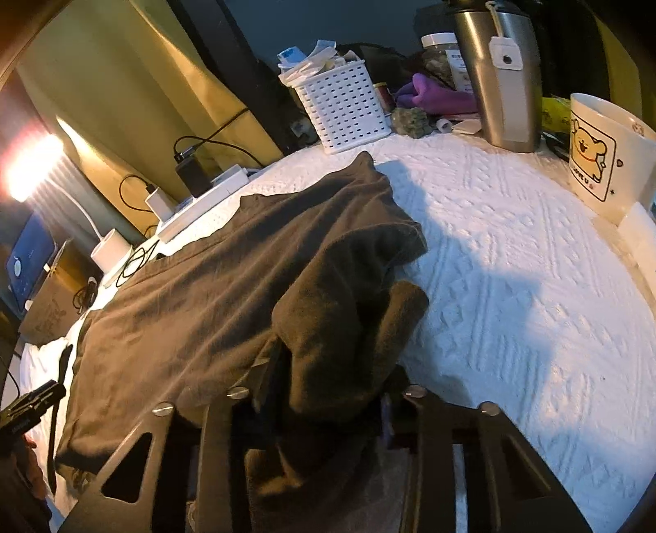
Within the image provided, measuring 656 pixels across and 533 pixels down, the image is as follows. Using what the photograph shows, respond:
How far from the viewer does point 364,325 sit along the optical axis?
0.353ft

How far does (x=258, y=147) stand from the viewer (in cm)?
37.7

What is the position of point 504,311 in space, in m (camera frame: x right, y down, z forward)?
(0.094, 0.016, 0.108)

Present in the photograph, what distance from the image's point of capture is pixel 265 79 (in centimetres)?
30.9

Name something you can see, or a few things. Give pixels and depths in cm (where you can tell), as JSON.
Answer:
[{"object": "cartoon-bear mug", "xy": [607, 156]}, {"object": "steel tumbler", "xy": [499, 77]}, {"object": "white perforated basket", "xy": [344, 109], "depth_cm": 27.0}]

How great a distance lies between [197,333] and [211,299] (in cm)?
3.4

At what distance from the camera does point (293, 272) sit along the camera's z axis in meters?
0.17

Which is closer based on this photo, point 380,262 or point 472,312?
point 472,312

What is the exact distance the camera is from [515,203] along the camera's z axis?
14.5 cm

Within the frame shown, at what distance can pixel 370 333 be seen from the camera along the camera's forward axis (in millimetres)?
102

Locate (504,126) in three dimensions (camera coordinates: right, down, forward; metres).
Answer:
(0.170, -0.147, 0.160)

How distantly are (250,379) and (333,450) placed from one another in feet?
0.15

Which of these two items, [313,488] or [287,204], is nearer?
[313,488]

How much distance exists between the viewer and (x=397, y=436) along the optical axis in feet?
0.21

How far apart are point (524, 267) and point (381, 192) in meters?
0.12

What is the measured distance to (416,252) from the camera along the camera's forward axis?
0.499 ft

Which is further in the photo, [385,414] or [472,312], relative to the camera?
[472,312]

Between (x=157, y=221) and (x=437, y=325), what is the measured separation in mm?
539
